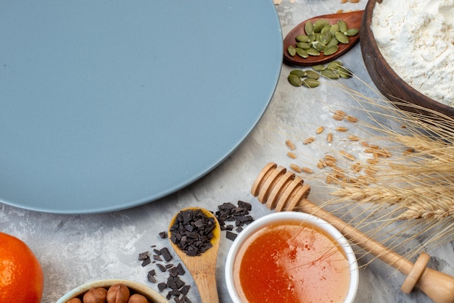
What's the range from the camera to the wooden spoon at (322, 58)? Answer in cm.
Answer:
It's about 67.2cm away.
How far apart are point (183, 92) and the wooden spoon at (322, 58) in real space, point to point? Answer in cm.
Answer:
I get 11.3cm.
Give me the depth of point (452, 40). Answer in cm.
Answer:
Somewhere near 61.3cm.
